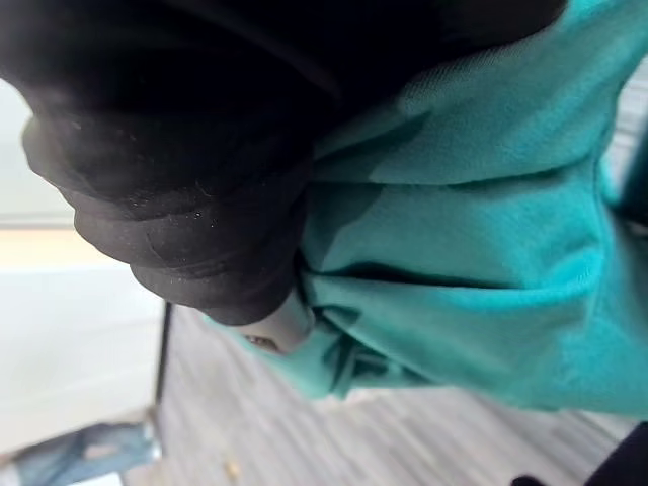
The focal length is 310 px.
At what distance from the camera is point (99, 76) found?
1.78 inches

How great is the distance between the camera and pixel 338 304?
97 mm

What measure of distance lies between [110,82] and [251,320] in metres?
0.05

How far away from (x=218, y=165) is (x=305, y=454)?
125.6cm

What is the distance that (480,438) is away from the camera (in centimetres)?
64.9

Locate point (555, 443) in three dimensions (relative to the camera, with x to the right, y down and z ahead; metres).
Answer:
(0.434, 0.342, 0.547)

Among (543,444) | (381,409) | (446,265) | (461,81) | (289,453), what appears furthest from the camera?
(289,453)

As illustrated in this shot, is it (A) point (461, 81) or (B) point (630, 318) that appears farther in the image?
(B) point (630, 318)

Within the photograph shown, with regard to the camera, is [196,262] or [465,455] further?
[465,455]

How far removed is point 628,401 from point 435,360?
0.06 metres

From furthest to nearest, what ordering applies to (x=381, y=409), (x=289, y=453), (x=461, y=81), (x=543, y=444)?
(x=289, y=453)
(x=381, y=409)
(x=543, y=444)
(x=461, y=81)

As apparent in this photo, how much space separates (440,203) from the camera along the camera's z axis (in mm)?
78

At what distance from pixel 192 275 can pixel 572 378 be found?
12.5cm

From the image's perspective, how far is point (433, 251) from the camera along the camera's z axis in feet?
0.28

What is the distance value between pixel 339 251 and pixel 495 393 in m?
0.08

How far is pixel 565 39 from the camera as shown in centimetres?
6.2

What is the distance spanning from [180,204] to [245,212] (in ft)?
0.04

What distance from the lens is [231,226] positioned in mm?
62

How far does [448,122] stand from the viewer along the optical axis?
0.07 m

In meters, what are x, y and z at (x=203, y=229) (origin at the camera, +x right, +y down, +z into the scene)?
(-0.023, -0.005, 0.062)

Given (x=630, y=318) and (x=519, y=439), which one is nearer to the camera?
(x=630, y=318)

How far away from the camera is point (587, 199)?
0.08 meters

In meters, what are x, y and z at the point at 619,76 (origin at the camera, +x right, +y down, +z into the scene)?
(0.073, -0.043, 0.072)
